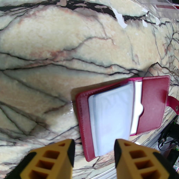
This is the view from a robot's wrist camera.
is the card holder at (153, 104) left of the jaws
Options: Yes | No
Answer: No
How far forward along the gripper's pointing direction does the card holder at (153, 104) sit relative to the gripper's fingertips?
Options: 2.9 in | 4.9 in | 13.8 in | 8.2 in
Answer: 2.9 in
